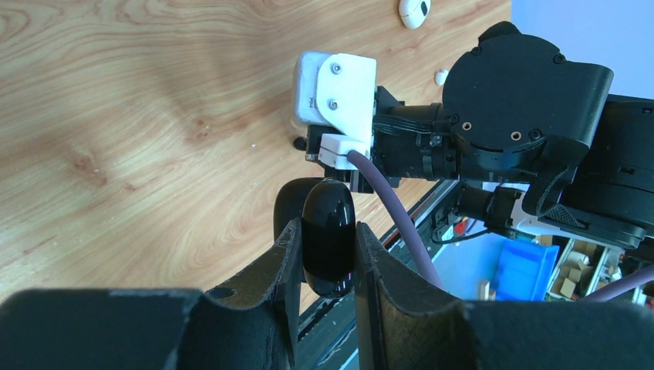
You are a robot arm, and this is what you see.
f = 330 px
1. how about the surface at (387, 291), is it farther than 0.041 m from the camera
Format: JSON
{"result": true}
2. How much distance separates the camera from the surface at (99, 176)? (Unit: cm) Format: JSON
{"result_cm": 25}
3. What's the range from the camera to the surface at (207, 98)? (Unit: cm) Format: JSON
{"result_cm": 29}
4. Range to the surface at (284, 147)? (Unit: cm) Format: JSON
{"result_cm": 36}
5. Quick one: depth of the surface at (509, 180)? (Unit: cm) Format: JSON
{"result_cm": 22}
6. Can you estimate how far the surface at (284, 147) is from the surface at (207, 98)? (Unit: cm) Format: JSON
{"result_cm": 10}
